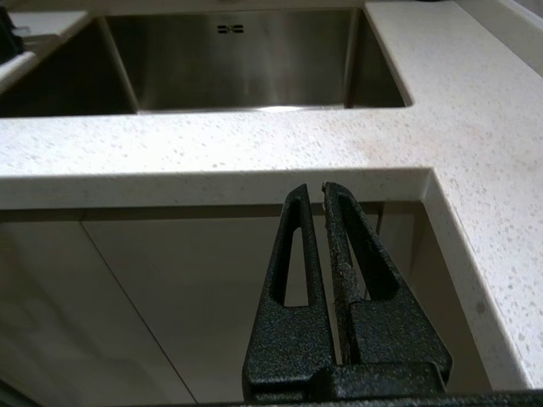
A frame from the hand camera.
What's the range from the camera to the spot at [522, 143], in inches? A rough figure will do. Return JSON. Answer: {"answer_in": 12}
In the actual world, the spot at [452, 31] is how far from the spot at [466, 141], in inches? A rough figure will do. Return JSON. Answer: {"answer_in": 11}
Work out how far the spot at [84, 42] is from the camera's viewpoint. [inches] A rough figure will do. Return JSON. Answer: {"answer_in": 26}
Let me know the depth of the spot at [452, 31]. [inches] A rough figure will do. Return JSON. Answer: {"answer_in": 20}
What is the distance between the camera and the spot at [473, 275], in inches? A rough figure will do. Return JSON. Answer: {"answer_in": 9}
From the camera, how far is the spot at [466, 141], in inches? A rough figure will do. Return JSON. Answer: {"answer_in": 13}
